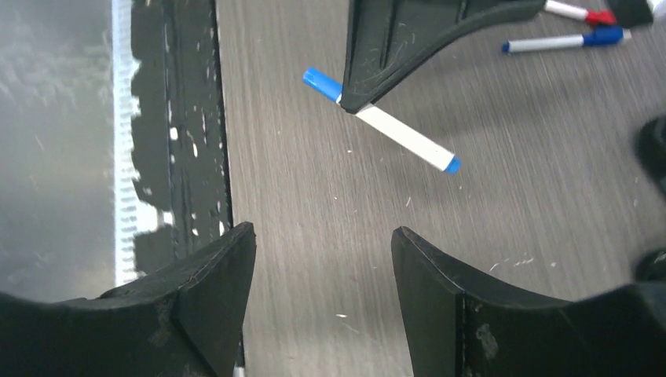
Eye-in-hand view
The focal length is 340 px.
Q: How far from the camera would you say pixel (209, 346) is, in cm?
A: The camera is separated from pixel (209, 346) by 9.3 cm.
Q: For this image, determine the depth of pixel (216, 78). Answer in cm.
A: Relative to the camera, pixel (216, 78) sits at a depth of 38.1 cm.
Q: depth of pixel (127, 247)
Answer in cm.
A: The distance between the lens and pixel (127, 247) is 35.3 cm.
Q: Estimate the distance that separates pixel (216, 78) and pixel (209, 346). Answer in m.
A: Between pixel (216, 78) and pixel (209, 346), the distance is 0.348 m.
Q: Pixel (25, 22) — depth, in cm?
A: In camera coordinates, pixel (25, 22) has a depth of 43.2 cm.
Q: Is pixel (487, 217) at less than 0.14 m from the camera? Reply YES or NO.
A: NO
